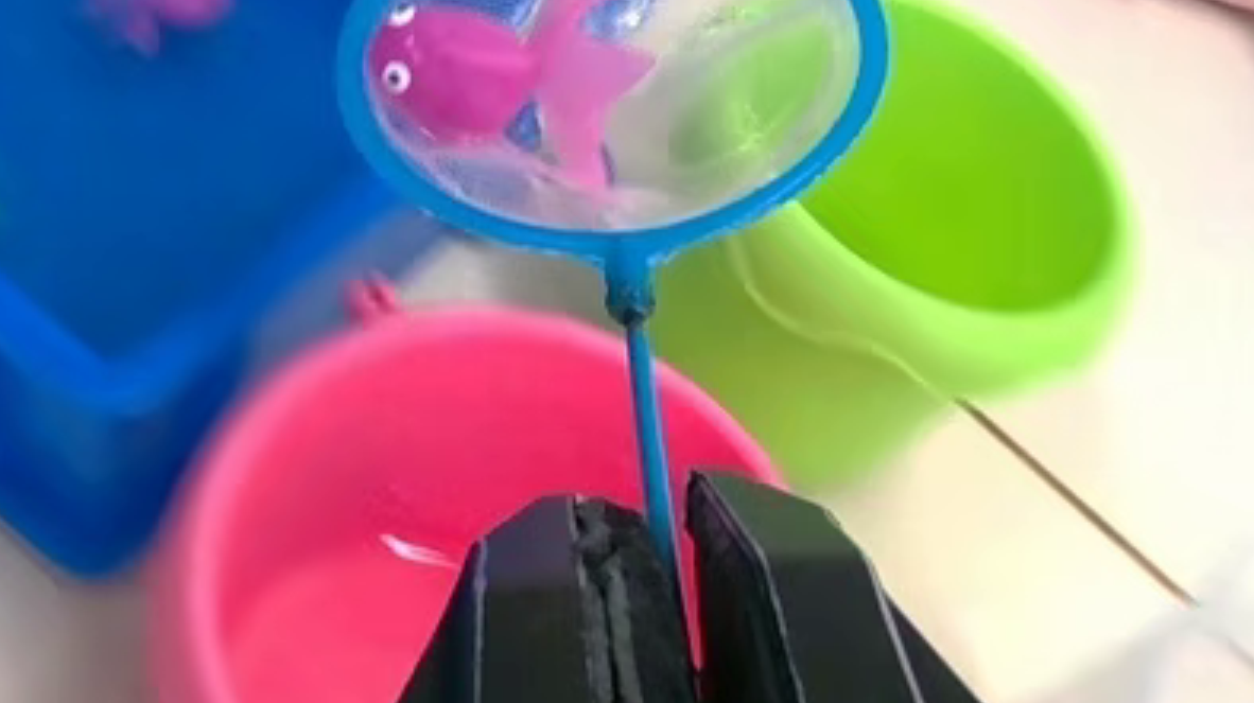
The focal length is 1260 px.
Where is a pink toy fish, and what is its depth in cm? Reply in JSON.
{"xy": [456, 68], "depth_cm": 17.3}
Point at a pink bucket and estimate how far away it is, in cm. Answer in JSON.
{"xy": [386, 526], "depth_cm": 25.6}
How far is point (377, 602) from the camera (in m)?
0.255
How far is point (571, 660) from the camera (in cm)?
6.7
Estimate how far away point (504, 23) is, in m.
0.174
